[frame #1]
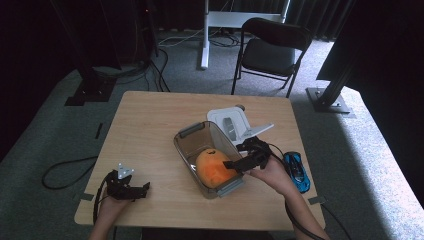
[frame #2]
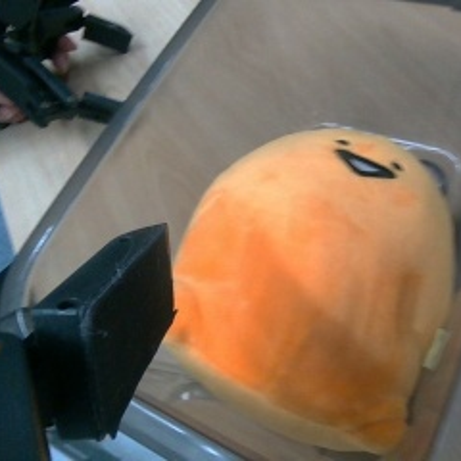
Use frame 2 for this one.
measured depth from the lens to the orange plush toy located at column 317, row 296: 5.7 inches
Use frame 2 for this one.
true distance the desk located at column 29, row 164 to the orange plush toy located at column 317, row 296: 12.8 inches
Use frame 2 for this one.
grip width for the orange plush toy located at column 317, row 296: 4.5 inches
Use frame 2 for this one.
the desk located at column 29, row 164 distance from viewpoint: 14.1 inches
